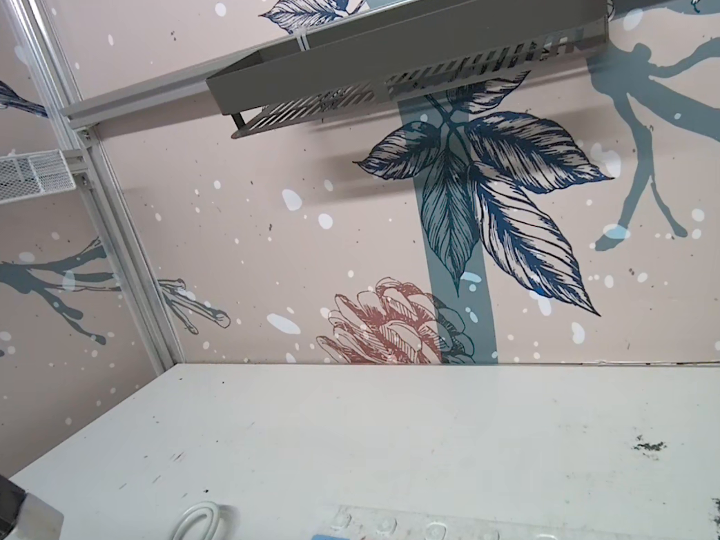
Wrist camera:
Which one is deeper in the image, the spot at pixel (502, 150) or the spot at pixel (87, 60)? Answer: Out of the spot at pixel (87, 60) and the spot at pixel (502, 150), the one further from the camera is the spot at pixel (87, 60).
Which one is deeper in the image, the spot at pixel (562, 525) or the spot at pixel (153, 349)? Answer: Out of the spot at pixel (153, 349) and the spot at pixel (562, 525), the one further from the camera is the spot at pixel (153, 349).
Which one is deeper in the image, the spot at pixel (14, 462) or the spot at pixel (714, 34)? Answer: Out of the spot at pixel (714, 34) and the spot at pixel (14, 462), the one further from the camera is the spot at pixel (14, 462).
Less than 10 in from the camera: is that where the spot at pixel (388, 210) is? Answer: nope
